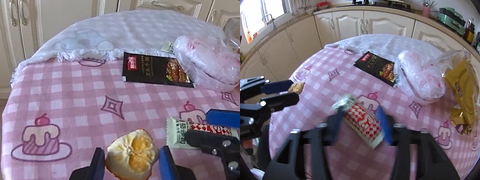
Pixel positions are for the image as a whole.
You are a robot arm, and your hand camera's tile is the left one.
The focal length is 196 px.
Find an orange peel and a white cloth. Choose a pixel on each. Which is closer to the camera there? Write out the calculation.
Orange peel: pixel (133, 160), depth ≈ 12.1 cm
White cloth: pixel (129, 32), depth ≈ 32.6 cm
Depths: 12.1 < 32.6
Closer: orange peel
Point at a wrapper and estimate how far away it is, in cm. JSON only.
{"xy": [178, 134], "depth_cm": 18.7}
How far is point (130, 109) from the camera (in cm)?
20.3
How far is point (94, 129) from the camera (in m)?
0.178
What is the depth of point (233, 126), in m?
0.191
